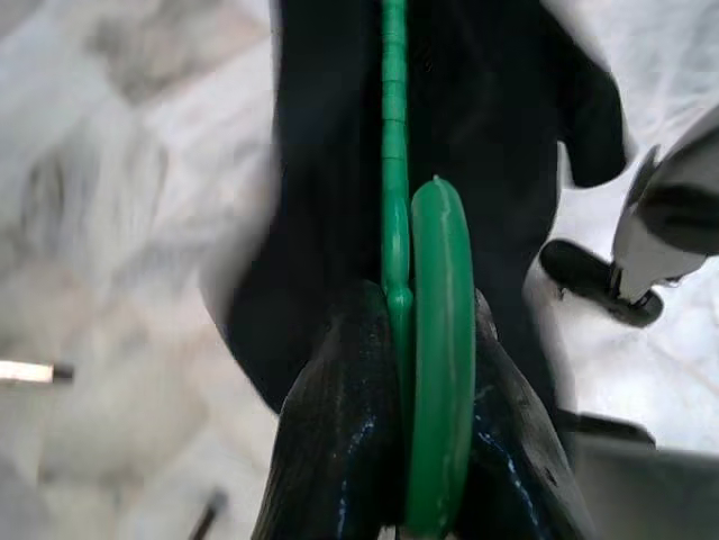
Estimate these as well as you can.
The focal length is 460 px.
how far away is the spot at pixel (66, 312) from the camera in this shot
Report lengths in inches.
Approximately 34.1 inches

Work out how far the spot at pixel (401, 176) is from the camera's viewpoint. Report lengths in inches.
Approximately 3.6 inches

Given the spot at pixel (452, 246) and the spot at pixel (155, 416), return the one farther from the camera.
The spot at pixel (155, 416)

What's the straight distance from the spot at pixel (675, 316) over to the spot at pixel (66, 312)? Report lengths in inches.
Approximately 41.9 inches

